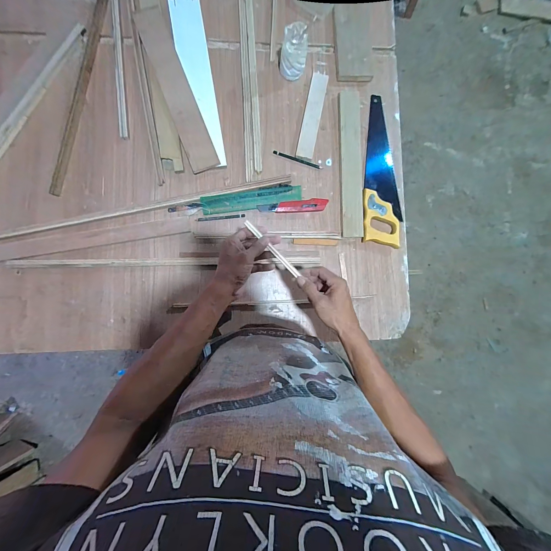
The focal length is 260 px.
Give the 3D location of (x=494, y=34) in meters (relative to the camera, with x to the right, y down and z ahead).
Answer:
(1.249, -1.372, 1.501)

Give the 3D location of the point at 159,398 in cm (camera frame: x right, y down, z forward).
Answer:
(-15.5, 16.5, 35.2)

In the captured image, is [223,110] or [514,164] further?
[514,164]

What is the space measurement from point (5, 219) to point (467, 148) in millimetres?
2038

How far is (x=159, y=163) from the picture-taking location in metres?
0.656

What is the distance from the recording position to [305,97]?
70.0cm

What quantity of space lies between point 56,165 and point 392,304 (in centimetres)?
90.6

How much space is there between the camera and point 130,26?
2.173 feet

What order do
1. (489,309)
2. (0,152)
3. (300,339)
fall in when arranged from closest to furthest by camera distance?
(300,339)
(0,152)
(489,309)

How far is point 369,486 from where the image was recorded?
189mm

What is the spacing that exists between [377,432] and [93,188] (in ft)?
2.523

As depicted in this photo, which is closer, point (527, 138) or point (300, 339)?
point (300, 339)

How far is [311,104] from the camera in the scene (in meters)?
0.689

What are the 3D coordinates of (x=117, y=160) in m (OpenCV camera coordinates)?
(-0.393, -0.285, 0.656)

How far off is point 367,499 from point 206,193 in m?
0.635

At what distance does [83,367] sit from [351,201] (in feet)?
4.677

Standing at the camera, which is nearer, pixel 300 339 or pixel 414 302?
pixel 300 339

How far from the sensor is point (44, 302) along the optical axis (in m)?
0.629

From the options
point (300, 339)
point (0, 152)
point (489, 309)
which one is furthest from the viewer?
point (489, 309)

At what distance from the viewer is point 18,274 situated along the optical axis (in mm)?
631

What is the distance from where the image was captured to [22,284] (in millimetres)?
635

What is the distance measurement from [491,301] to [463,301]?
0.164 meters

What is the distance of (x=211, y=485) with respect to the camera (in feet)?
0.567
